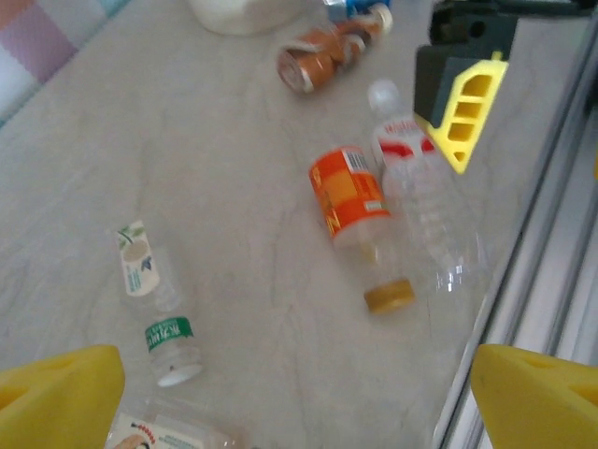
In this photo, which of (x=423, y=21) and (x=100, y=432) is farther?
(x=423, y=21)

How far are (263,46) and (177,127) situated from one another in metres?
0.174

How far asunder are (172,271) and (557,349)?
1.086 feet

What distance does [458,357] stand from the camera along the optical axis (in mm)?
300

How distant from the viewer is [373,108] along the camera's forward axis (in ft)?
1.358

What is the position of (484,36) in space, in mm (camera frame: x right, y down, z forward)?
(77, -76, 146)

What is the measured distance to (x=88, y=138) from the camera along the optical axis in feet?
1.678

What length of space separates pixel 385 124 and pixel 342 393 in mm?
244

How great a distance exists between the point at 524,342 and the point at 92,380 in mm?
322

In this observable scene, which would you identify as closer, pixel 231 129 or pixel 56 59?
pixel 231 129

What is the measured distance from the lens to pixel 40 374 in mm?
73

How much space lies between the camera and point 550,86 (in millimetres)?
402

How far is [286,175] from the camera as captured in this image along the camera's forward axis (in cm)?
41.7

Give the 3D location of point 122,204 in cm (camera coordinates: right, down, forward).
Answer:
(-20.8, -2.6, 44.5)

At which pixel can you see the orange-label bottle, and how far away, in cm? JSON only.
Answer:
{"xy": [350, 192], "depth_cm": 32.1}

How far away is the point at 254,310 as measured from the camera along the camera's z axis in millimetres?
353

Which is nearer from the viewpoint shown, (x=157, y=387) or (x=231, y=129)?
(x=157, y=387)

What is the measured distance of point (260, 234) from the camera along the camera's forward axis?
390mm

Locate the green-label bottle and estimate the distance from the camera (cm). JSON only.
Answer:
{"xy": [154, 299], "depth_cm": 31.9}

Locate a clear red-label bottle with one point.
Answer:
(420, 196)
